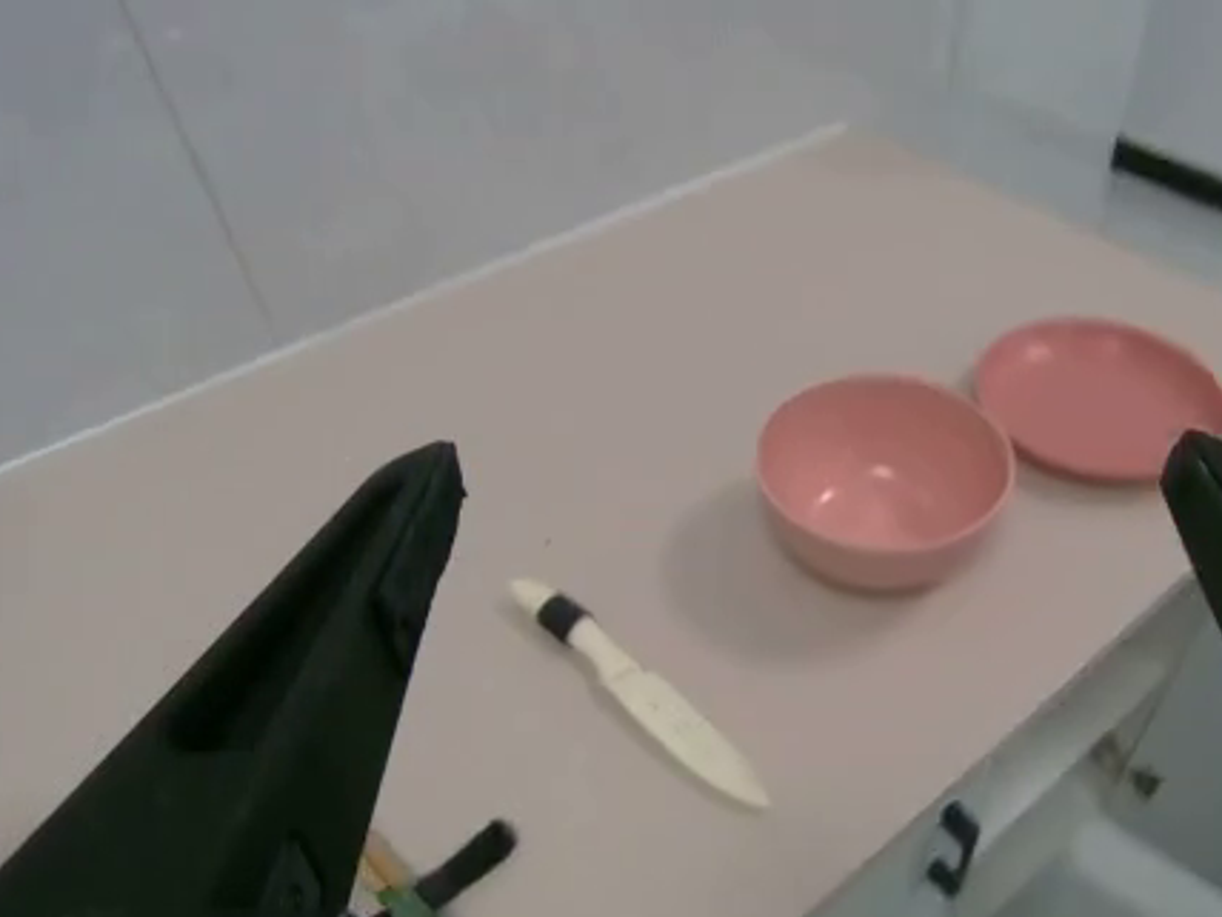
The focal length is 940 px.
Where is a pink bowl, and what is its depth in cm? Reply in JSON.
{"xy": [886, 467], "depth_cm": 60.4}
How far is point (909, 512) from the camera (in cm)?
59.1
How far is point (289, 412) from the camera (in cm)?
71.6
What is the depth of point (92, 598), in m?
0.587
